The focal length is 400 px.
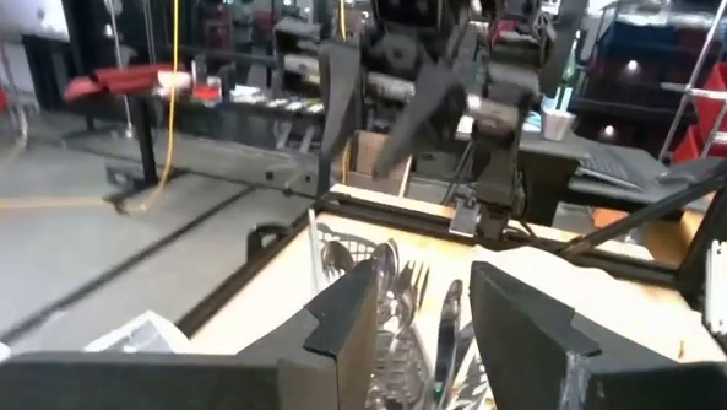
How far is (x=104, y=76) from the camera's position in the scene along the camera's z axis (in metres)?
2.438

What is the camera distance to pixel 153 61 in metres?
3.872

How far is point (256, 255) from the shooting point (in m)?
0.682

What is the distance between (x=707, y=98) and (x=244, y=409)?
9.250 feet

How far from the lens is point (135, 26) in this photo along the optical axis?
12.355 ft

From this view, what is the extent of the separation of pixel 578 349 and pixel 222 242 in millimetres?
2657

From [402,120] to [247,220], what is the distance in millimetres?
2741

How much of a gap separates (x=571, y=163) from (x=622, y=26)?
2.798 meters

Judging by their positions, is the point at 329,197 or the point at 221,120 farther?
the point at 221,120

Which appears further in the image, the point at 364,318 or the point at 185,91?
the point at 185,91

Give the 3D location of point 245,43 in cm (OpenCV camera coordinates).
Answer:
(-110.9, -152.2, 379.4)

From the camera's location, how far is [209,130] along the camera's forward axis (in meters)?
4.185

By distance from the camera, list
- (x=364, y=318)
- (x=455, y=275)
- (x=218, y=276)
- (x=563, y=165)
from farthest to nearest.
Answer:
(x=218, y=276), (x=563, y=165), (x=455, y=275), (x=364, y=318)

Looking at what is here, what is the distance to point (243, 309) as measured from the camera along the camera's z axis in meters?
0.575

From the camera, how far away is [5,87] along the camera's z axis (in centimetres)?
365.7

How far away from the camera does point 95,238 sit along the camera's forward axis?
2450 mm

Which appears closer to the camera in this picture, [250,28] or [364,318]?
[364,318]

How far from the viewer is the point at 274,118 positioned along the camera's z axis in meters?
2.325

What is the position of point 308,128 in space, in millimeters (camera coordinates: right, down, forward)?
(-424, -591, 3095)

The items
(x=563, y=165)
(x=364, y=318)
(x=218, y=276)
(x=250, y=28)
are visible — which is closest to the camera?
(x=364, y=318)

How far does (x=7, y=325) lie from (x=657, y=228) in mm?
2473

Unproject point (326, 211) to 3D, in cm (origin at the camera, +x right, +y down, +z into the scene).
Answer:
(-8.0, 1.5, 87.4)

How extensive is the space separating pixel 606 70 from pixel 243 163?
129.05 inches
